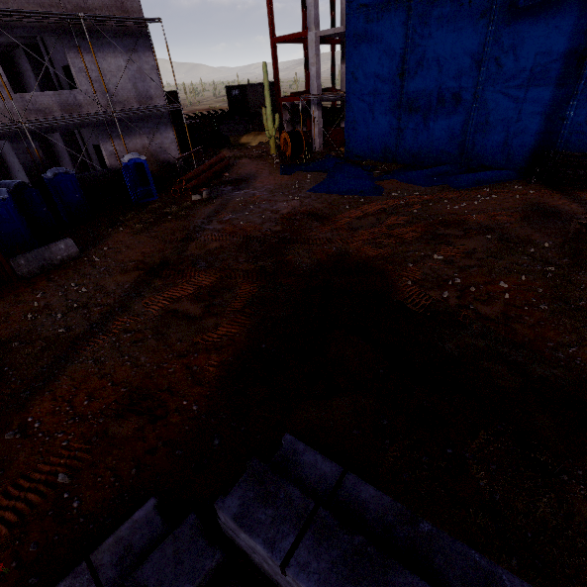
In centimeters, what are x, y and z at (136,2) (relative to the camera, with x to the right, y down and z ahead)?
(-852, -1578, 1673)

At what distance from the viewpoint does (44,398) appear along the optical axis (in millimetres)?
6514

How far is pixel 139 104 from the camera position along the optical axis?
18476 mm

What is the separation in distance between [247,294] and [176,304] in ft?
6.60

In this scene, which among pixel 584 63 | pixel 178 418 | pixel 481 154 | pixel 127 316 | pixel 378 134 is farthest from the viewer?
pixel 378 134

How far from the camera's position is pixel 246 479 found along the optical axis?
3.40 m

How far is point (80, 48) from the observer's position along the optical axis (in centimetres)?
1571

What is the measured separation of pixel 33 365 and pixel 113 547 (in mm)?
5246

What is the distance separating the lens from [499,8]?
1387 cm

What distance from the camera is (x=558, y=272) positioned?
8725mm

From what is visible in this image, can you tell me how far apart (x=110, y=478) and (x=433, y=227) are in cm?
1182

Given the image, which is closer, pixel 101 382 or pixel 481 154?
pixel 101 382

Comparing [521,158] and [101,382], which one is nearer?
[101,382]

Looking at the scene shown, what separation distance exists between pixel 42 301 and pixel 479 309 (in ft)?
40.4

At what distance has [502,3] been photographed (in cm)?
1374

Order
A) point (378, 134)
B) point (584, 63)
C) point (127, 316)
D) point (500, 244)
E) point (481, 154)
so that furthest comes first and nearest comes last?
point (378, 134) > point (481, 154) > point (584, 63) > point (500, 244) > point (127, 316)

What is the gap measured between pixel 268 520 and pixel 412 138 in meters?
21.0

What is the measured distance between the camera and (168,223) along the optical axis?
14447 mm

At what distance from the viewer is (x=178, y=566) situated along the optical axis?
3.47 metres

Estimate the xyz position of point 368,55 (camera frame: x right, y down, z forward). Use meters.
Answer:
(4.45, -14.08, 18.30)

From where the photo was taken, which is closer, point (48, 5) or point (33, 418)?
point (33, 418)

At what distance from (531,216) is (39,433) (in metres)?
15.9

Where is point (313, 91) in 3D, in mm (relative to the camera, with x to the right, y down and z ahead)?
(1501, -15352, 23558)
